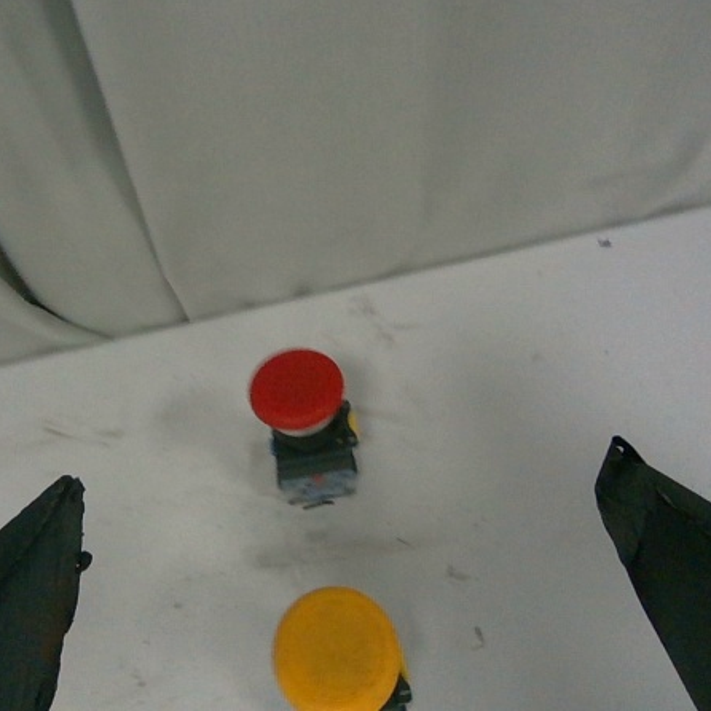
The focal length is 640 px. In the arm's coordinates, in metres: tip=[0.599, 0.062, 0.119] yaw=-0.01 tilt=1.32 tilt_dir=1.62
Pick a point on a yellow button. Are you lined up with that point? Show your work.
Yellow button: pixel (338, 644)
Going straight down, the gripper lands at: (372, 690)
Offset right in the picture ≈ -0.009 m
Offset up in the picture ≈ 0.013 m
Picture right, in the arm's axes = (cos(yaw), sin(yaw)) = (cos(-0.01), sin(-0.01)) = (1.000, -0.010)
Picture up, in the arm's axes = (-sin(yaw), cos(yaw)) = (0.010, 1.000)
Move = offset right × picture right + offset up × picture up = -0.009 × (1.000, -0.010) + 0.013 × (0.010, 1.000) = (-0.009, 0.013) m
Goal = tip + move = (0.599, 0.062) + (-0.009, 0.013) = (0.590, 0.075) m
Distance to move = √((-0.009)² + 0.013²) = 0.016 m
Lined up (within 0.02 m)? 0.016 < 0.02, so yes
